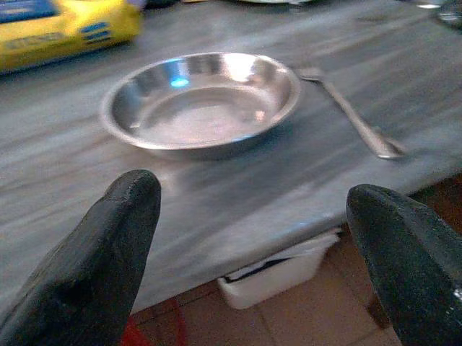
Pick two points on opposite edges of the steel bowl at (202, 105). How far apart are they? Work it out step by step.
Physical size: about 15.2 cm
Endpoints: (101, 105), (295, 105)
Size in pixels = 295 - 101 = 194 px
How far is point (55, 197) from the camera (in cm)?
20.6
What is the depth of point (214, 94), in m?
0.282
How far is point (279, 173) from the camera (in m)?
0.207
